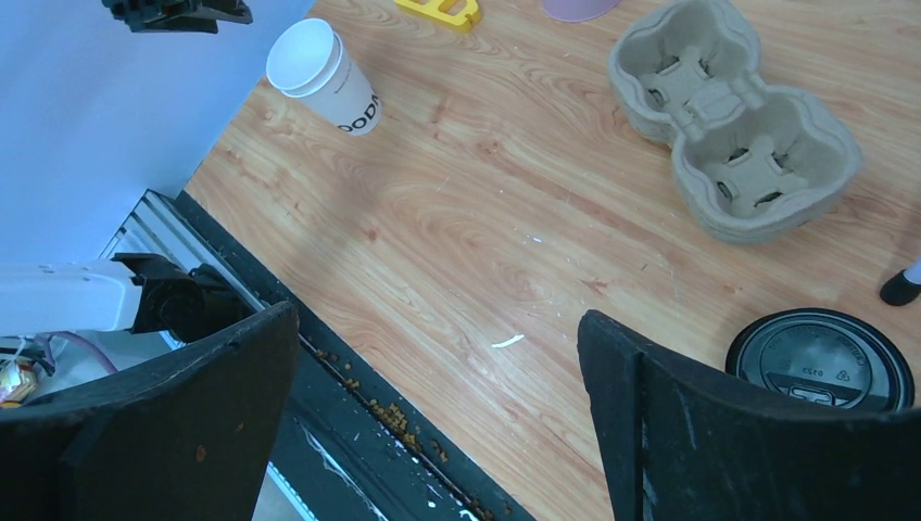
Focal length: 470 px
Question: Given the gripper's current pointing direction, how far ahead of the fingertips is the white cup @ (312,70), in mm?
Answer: 387 mm

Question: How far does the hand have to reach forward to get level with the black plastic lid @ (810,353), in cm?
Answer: 6.7 cm

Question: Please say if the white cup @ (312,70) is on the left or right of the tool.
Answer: left

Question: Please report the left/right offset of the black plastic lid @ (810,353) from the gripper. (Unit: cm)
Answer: 24.2 cm to the right

